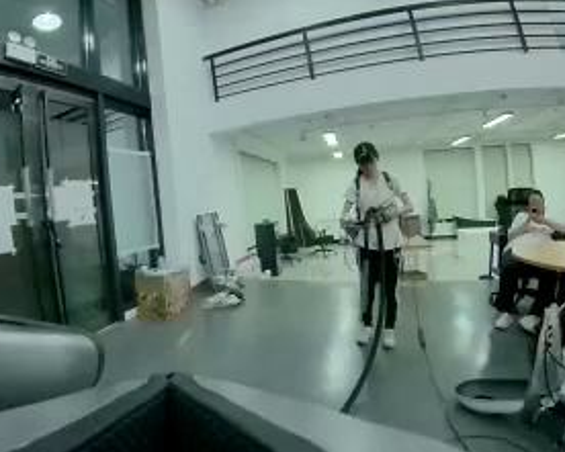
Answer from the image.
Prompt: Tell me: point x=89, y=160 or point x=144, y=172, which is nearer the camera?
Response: Point x=89, y=160 is closer to the camera.

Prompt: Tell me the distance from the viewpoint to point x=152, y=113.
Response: Close to 3.56 m.

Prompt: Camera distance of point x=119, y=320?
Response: 2.88 m from the camera.

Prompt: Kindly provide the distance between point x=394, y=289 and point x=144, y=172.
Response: It's about 2.94 m.

